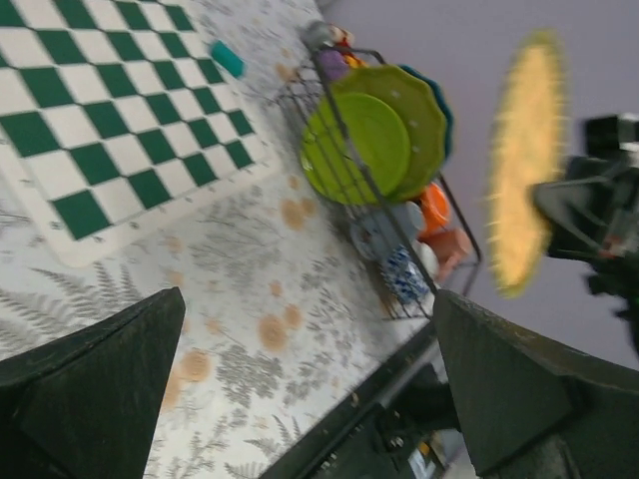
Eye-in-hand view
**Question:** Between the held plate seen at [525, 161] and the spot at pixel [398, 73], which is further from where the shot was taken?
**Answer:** The spot at pixel [398, 73]

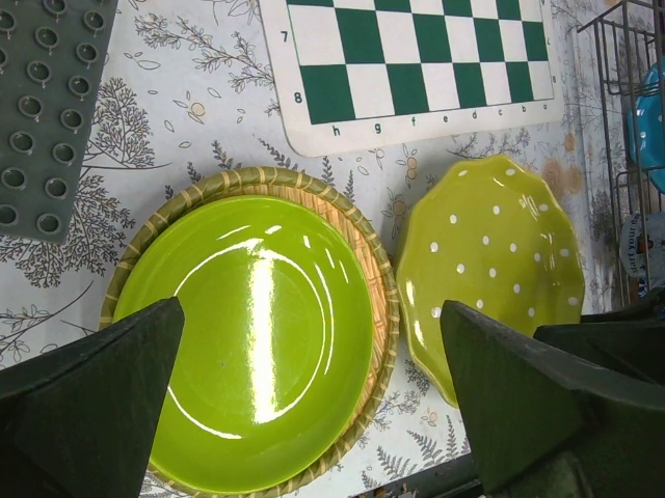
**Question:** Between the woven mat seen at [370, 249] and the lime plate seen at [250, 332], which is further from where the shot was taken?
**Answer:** The woven mat

